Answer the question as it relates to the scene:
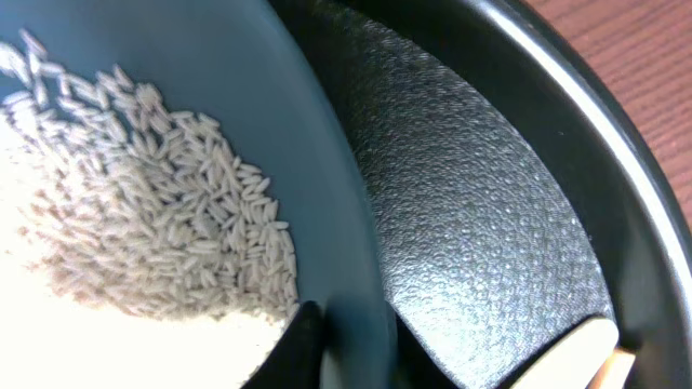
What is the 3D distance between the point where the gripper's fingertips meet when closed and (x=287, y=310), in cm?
1.7

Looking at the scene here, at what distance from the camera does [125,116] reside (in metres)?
0.089

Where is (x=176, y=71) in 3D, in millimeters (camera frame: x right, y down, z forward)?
(-43, -30, 86)

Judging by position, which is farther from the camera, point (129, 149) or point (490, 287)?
point (490, 287)

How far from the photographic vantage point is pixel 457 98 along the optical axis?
3.99 inches

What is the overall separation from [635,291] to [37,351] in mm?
178

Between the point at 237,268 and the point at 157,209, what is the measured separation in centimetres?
2.7

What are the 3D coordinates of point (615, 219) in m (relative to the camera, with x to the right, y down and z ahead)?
(0.077, 0.007, 0.100)

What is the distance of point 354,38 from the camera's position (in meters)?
0.096

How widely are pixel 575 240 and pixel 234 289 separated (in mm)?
105

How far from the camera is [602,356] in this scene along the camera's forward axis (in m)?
0.112

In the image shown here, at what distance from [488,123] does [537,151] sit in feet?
0.057

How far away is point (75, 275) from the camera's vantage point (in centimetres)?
9.6

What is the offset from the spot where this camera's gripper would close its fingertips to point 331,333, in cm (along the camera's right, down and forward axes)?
(-0.3, -0.1, -1.1)

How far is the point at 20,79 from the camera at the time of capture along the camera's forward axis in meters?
0.087

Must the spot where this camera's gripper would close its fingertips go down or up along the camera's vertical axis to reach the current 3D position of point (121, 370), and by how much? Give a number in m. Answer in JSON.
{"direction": "down", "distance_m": 0.018}

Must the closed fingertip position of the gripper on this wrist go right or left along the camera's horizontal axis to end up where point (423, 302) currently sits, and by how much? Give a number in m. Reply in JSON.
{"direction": "right", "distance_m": 0.024}

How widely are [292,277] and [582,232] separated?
90 mm

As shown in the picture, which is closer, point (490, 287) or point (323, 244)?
point (323, 244)

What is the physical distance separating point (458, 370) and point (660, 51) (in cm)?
11.6

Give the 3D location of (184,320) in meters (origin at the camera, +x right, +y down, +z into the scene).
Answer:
(-0.047, 0.036, 0.099)

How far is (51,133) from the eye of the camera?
3.50 inches

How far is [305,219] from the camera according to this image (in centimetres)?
8.9

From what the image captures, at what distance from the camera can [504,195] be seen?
0.108 meters
